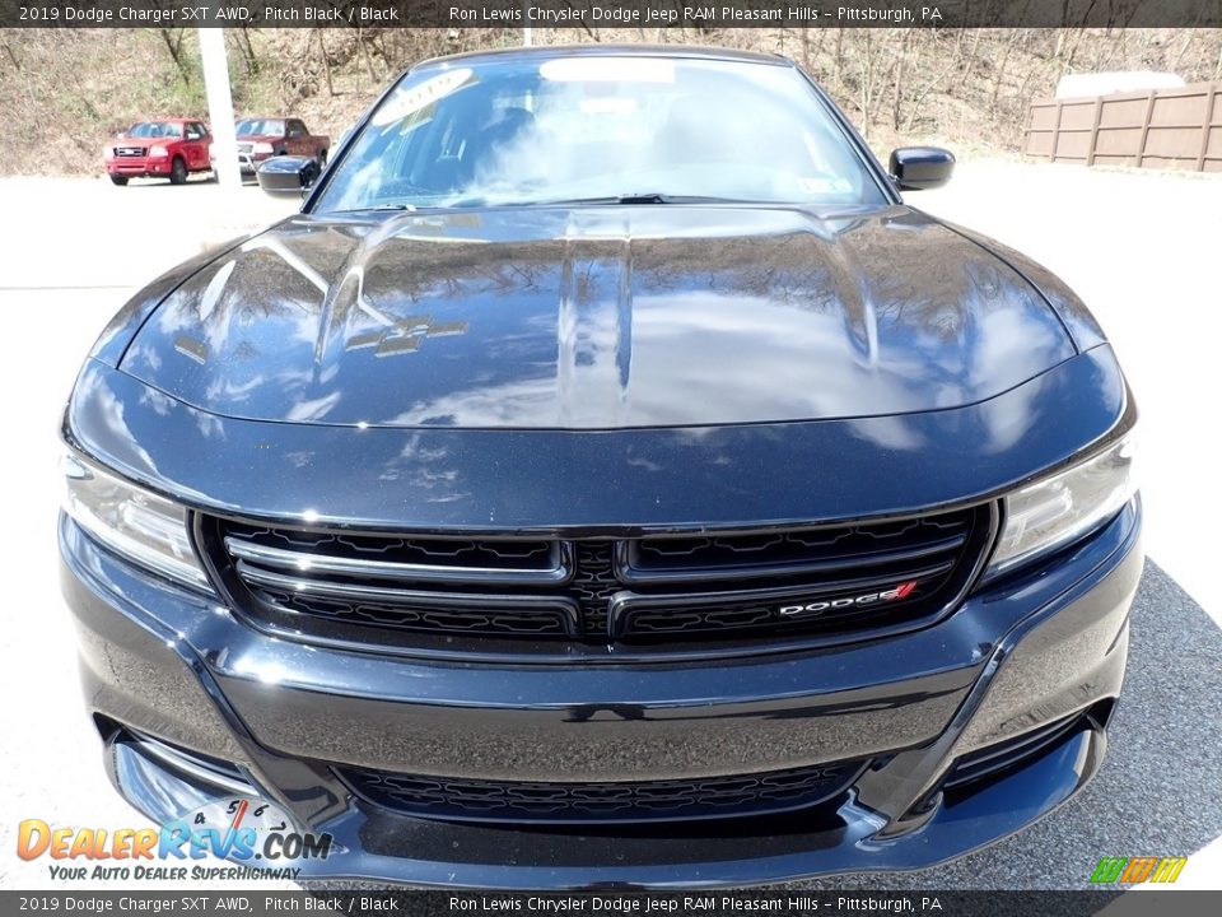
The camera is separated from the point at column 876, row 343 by 7 ft.
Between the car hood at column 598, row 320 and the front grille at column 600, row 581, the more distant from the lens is the car hood.
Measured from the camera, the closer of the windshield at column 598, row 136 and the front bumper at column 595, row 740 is the front bumper.
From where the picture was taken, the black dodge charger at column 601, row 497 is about 6 ft away.
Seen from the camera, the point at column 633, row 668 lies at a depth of 6 ft.
